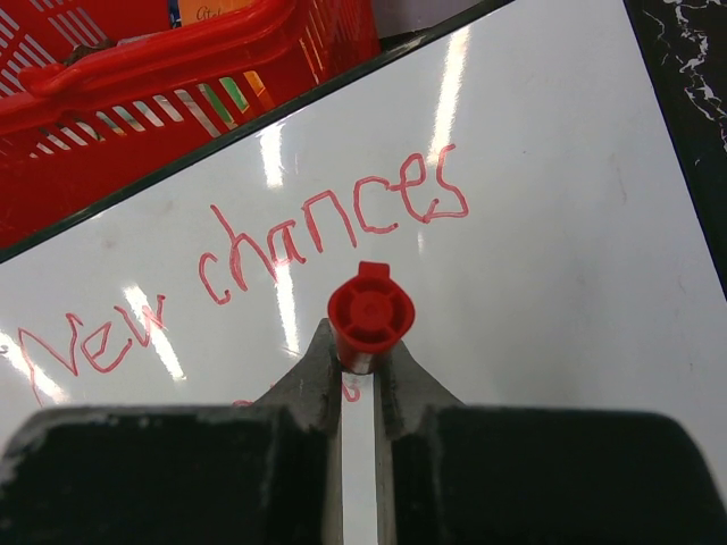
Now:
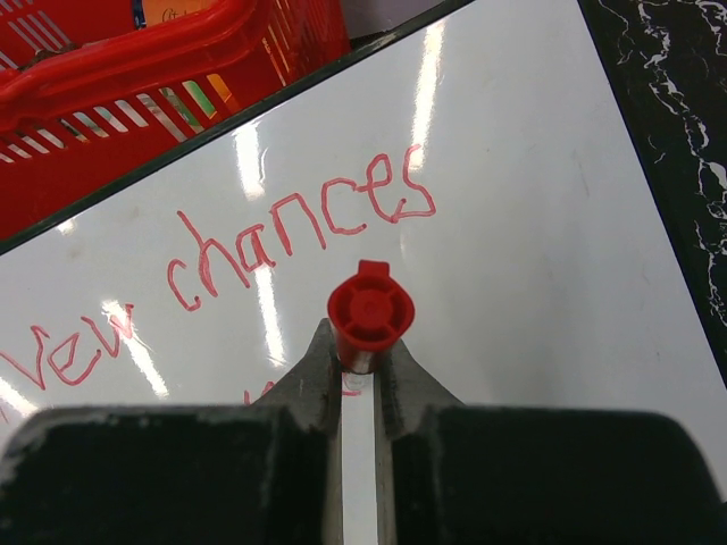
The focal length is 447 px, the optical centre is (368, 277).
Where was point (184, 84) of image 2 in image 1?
[221, 80]
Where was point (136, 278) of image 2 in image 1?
[169, 270]
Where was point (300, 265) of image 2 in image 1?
[329, 262]
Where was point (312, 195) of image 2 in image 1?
[345, 193]
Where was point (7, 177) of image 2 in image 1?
[47, 168]
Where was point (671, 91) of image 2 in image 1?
[708, 96]
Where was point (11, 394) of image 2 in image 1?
[44, 380]
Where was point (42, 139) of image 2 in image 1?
[81, 131]
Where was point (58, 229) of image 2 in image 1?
[95, 220]
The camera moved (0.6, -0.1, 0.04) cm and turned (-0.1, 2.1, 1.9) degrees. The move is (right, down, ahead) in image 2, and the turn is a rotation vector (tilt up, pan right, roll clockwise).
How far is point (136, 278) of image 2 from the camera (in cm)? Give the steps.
Match in image 1: (169, 270)
Lens distortion: small
Corrected for the turn = (169, 270) rotated by (0.1, -2.1, -1.9) degrees = (149, 276)
Parallax in x = 149 - 136 = 13 px
Pixels from centre = 149 - 368 = -219 px
Depth = (focal length * move right - pixels from centre * move ahead) / parallax = (447 * 0.6 - (-219) * 0.04) / 13 = (268.2 - (-8.76)) / 13 = 276.96 / 13 = 21.3 cm
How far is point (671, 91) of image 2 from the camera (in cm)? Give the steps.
Match in image 1: (708, 96)
Lens distortion: small
Corrected for the turn = (708, 96) rotated by (0.1, -2.1, -1.9) degrees = (677, 89)
Parallax in x = 677 - 671 = 6 px, too small to triangulate
Depth: about 39.1 cm
